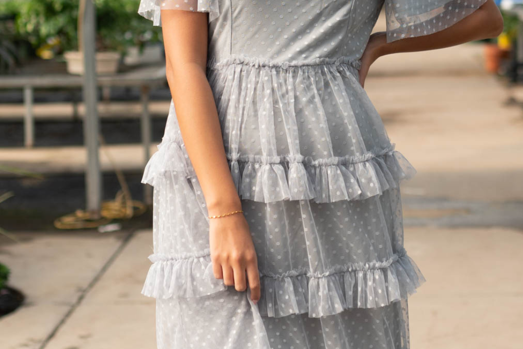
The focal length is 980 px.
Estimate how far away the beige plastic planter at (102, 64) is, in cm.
521.9
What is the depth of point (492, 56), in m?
10.891
